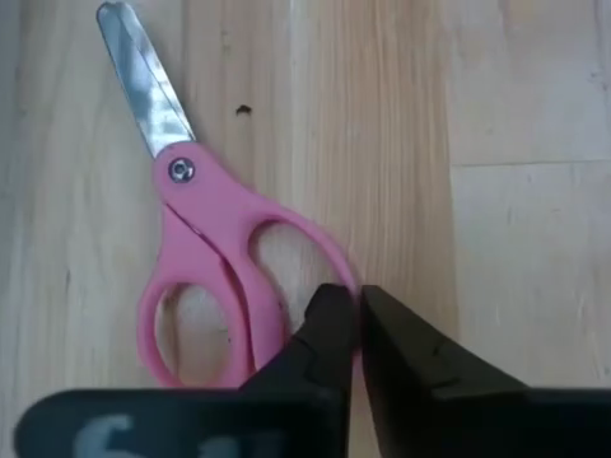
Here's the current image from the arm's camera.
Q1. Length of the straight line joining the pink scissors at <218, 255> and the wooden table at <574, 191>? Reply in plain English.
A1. It's about 0.088m.

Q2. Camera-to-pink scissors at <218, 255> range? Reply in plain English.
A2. That's 0.103m.

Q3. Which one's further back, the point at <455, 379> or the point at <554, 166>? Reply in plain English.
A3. The point at <554, 166> is the more distant one.

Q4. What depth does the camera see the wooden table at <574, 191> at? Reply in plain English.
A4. Depth: 0.096m.

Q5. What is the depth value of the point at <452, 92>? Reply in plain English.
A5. Estimated at 0.102m.

